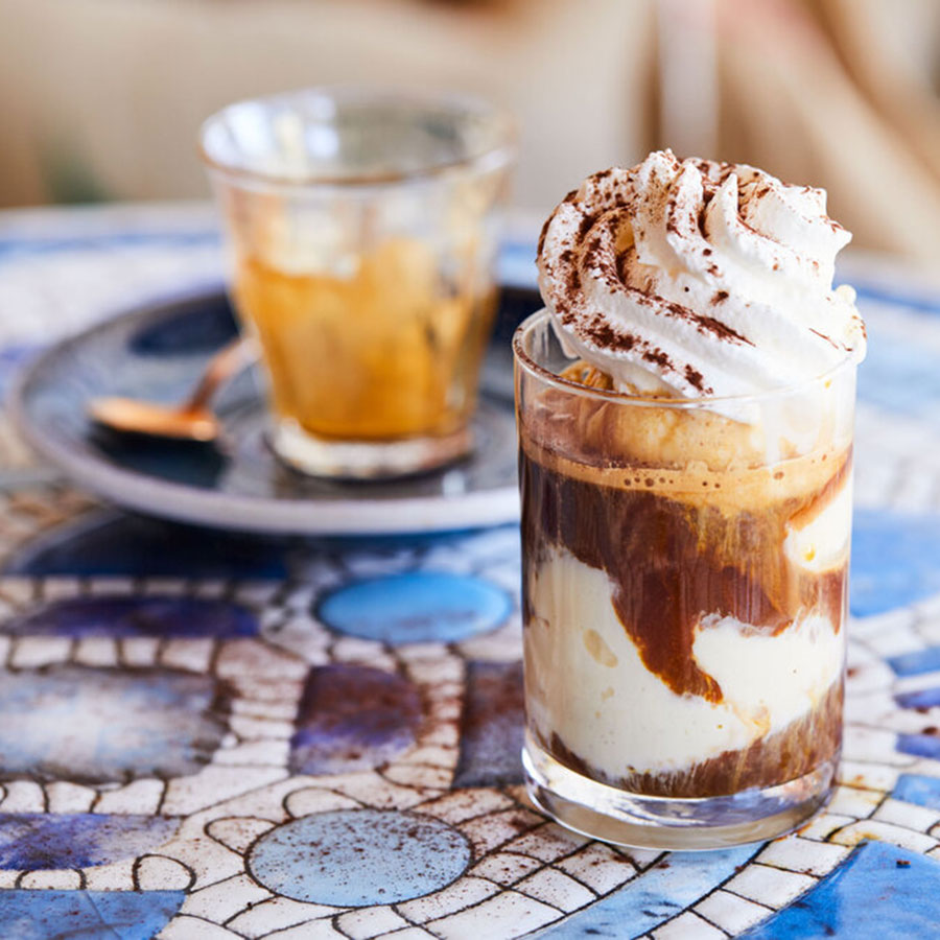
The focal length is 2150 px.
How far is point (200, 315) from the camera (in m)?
0.681
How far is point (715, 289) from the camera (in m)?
0.401
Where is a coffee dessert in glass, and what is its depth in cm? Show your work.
Position in the image: (686, 507)
Edges: (681, 846), (691, 162)
Span in pixels = sqrt((691 - 681)^2 + (846 - 162)^2) = 684 px
Real span: about 13.1 cm
Distance = focal length * real span / span in pixels = 2150 * 13.1 / 684 = 41.2 cm
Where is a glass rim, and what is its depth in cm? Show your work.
Position in the image: (654, 401)
Edges: (513, 357), (854, 367)
Span in pixels = sqrt((854 - 513)^2 + (367 - 357)^2) = 341 px
Real span: about 6.4 cm
Distance = focal length * real span / span in pixels = 2150 * 6.4 / 341 = 40.4 cm
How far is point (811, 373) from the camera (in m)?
0.402
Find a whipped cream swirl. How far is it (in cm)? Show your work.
Position in the image: (698, 279)
Edges: (541, 251), (854, 307)
Span in pixels = sqrt((854 - 541)^2 + (307 - 251)^2) = 318 px
Real span: about 6.0 cm
Distance = focal length * real span / span in pixels = 2150 * 6.0 / 318 = 40.6 cm
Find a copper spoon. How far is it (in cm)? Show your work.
Position in the image: (184, 414)
Edges: (104, 426), (255, 357)
Span in pixels = sqrt((255 - 104)^2 + (426 - 357)^2) = 166 px
Real span: about 4.7 cm
Distance = focal length * real span / span in pixels = 2150 * 4.7 / 166 = 60.9 cm
